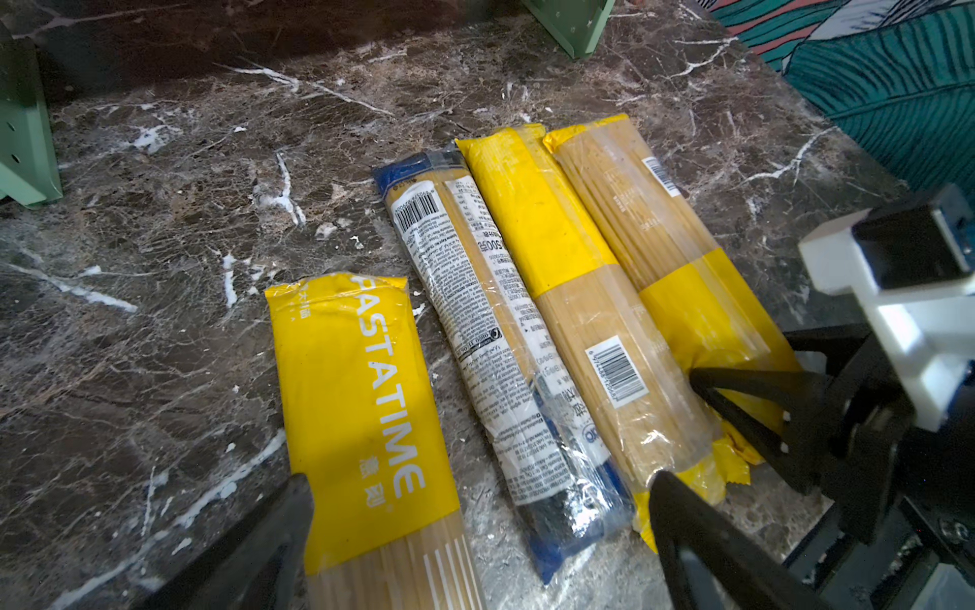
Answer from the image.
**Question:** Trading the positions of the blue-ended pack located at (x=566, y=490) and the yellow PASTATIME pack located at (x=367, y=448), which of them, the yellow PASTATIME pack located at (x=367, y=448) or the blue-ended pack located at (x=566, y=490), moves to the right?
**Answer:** the yellow PASTATIME pack

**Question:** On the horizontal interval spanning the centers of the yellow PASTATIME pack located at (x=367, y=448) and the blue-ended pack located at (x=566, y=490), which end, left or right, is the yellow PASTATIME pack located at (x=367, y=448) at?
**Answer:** left

